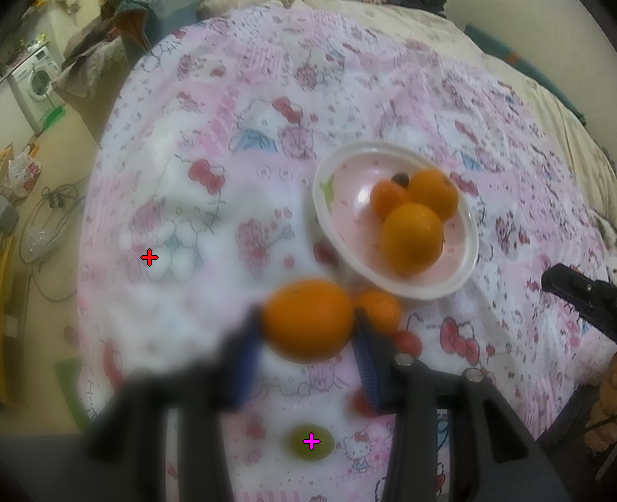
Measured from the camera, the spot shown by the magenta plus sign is 13 cm away.
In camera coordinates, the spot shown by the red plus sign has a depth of 18 cm.
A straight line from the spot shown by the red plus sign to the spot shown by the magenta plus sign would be 20 cm long.
